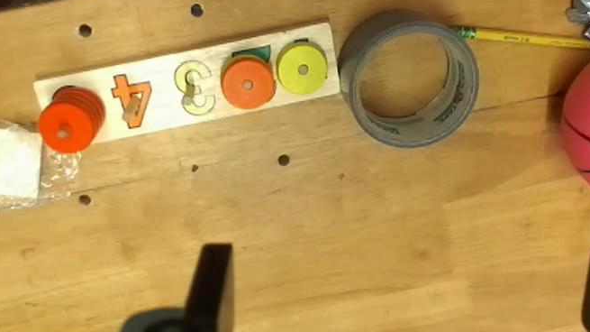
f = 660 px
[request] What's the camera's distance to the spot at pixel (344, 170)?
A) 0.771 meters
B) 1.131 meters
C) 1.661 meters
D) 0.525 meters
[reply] D)
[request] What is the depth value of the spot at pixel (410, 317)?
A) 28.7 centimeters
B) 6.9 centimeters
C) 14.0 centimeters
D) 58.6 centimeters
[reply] D)
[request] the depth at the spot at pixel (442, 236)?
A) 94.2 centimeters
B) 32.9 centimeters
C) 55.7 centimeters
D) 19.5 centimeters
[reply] C)
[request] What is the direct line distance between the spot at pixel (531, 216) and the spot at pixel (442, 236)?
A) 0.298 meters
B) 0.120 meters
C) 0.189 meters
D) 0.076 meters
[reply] D)
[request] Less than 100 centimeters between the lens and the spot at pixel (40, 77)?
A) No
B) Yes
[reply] B)
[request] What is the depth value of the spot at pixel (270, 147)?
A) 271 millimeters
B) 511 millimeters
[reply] B)
